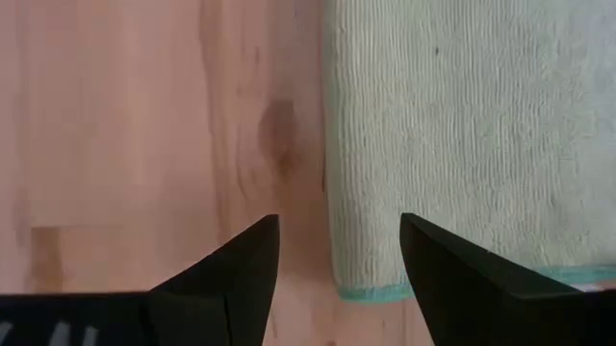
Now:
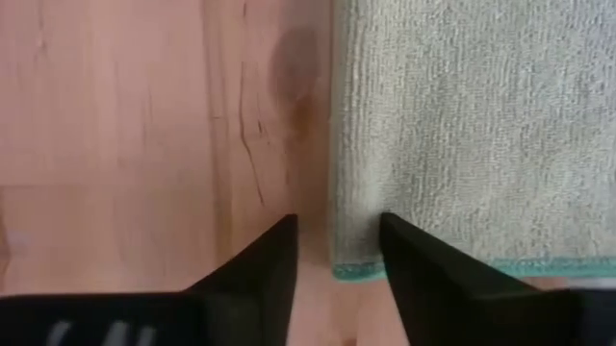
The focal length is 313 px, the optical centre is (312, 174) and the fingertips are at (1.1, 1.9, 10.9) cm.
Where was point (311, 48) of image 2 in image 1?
[289, 115]
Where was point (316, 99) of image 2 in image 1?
[294, 152]
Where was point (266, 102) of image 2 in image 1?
[256, 156]
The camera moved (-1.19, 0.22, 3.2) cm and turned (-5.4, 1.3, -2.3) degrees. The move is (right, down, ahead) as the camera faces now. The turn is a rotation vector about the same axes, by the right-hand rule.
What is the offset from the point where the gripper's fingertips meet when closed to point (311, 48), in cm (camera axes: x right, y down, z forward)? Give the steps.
In image 1: (289, 115)
Lens distortion: small
Without the rotation = (289, 115) rotated by (5.4, -1.3, 2.3) degrees = (284, 83)
Parallax in y = 83 - 48 = 35 px
Pixels from centre = 83 - 174 = -91 px
Depth = (focal length · move down - pixels from centre · move ahead) / parallax = (313 · 0.22 - (-91) · 3.2) / 35 = (68.86 - (-291.2)) / 35 = 360.06 / 35 = 10.3 cm
Right of the camera = (x - centre x) · depth / focal length = (311 - 312) · 10.3 / 313 = 0.0 cm
Down from the camera = (y - centre y) · depth / focal length = (48 - 174) · 10.3 / 313 = -4.1 cm
Offset = (right, down, depth) - fingertips = (0.0, -4.1, 10.3) - (1.1, 1.9, 10.9) = (-1.1, -6.0, -0.6) cm
Is that point where the fingertips would close? no
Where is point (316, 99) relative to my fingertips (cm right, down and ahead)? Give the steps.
In image 1: (294, 152)
Lens distortion: small
Without the rotation = (294, 152) rotated by (5.4, -1.3, 2.3) degrees = (288, 121)
Parallax in x = 288 - 316 = -28 px
Pixels from centre = 288 - 312 = -24 px
Depth = (focal length · move right - pixels from centre · move ahead) / parallax = (313 · (-1.19) - (-24) · 3.2) / (-28) = (-372.47 - (-76.8)) / (-28) = -295.67 / (-28) = 10.6 cm
Right of the camera = (x - centre x) · depth / focal length = (316 - 312) · 10.6 / 313 = 0.1 cm
Down from the camera = (y - centre y) · depth / focal length = (99 - 174) · 10.6 / 313 = -2.5 cm
Offset = (right, down, depth) - fingertips = (0.1, -2.5, 10.6) - (1.1, 1.9, 10.9) = (-1.0, -4.4, -0.3) cm
Is that point where the fingertips would close? no
